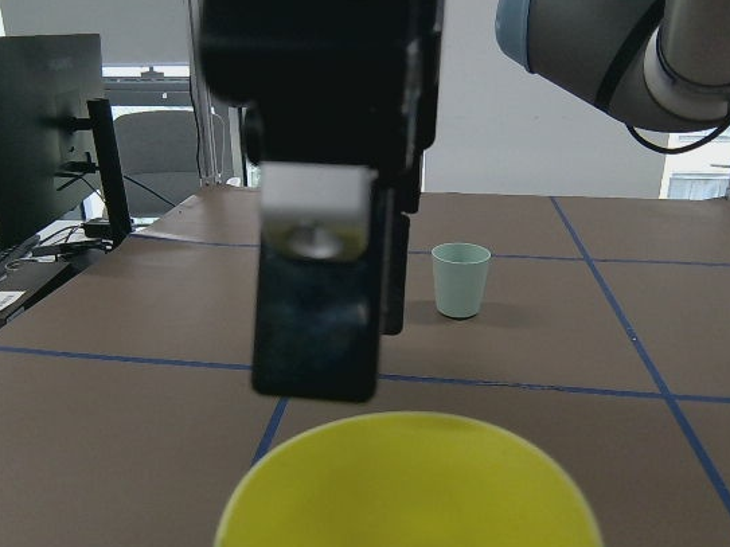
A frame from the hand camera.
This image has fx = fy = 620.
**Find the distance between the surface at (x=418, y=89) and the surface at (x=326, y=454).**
The vector from the surface at (x=418, y=89) to the surface at (x=326, y=454) has a length of 13.0 cm.

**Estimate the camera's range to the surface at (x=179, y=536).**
The range from the camera to the surface at (x=179, y=536) is 47.9 cm.

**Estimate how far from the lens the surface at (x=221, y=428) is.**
The depth of the surface at (x=221, y=428) is 60.5 cm.

